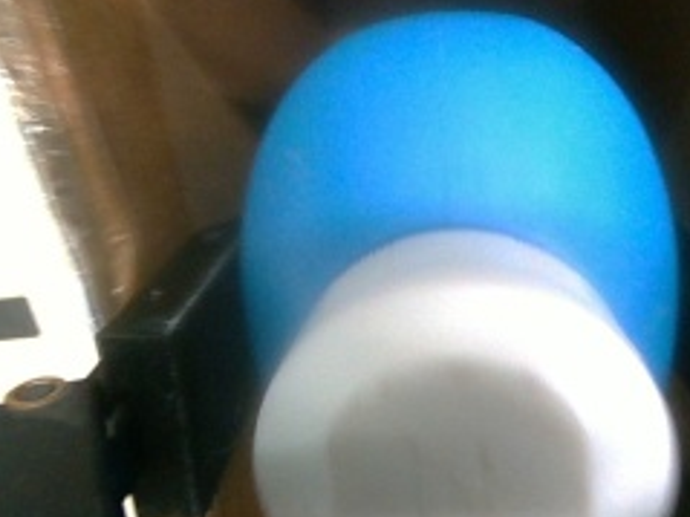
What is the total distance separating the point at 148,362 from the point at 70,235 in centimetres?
2.1

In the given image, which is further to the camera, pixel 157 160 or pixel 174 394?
pixel 157 160

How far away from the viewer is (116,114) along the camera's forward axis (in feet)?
0.275

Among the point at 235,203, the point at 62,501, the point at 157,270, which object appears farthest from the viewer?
the point at 235,203

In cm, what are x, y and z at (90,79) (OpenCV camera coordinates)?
(-3.1, -2.2, 7.9)

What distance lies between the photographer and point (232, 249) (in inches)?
3.30

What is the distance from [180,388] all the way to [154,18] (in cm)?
5.8

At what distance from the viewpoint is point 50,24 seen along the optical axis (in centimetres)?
7.3

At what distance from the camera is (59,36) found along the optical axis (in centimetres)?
7.4

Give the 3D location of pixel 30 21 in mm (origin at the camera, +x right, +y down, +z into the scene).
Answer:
(-34, -26, 71)

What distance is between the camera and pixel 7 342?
1.057ft

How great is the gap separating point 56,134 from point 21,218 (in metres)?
0.243

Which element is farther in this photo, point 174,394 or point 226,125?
point 226,125

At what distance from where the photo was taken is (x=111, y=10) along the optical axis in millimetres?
85

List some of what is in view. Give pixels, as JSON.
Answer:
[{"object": "white cap", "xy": [463, 426]}, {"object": "blue rounded bottle", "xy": [457, 183]}]

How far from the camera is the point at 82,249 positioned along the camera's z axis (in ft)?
0.246

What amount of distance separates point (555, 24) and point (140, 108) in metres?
0.161

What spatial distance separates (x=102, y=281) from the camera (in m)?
0.071
